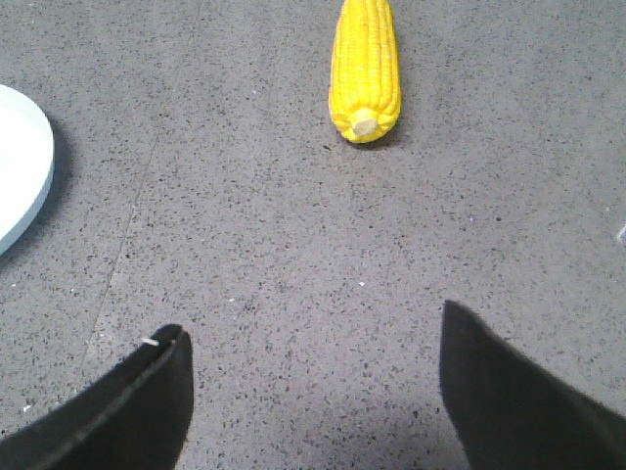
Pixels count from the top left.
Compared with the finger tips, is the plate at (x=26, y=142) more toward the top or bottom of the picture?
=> Top
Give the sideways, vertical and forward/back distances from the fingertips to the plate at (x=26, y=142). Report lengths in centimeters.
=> Left 20.1 cm, up 0.5 cm, forward 23.6 cm
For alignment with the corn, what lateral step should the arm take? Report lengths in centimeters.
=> Right 3.1 cm
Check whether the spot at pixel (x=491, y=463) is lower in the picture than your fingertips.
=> Yes
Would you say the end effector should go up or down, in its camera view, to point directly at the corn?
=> Up
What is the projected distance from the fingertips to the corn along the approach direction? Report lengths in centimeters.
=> Around 22.6 cm
